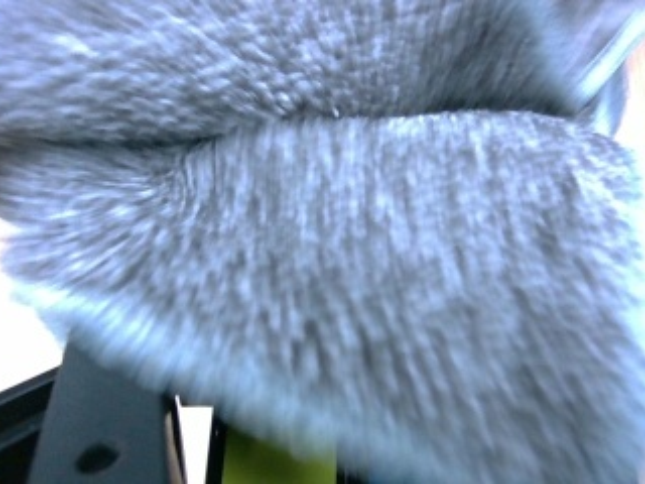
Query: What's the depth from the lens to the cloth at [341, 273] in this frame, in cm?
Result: 6.5 cm
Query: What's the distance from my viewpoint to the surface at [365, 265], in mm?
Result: 65 mm
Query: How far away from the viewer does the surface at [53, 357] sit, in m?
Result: 0.185 m
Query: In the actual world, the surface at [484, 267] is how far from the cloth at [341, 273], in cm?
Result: 2.1 cm
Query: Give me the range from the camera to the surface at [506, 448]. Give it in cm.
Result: 5.3 cm
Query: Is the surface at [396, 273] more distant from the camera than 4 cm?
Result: Yes
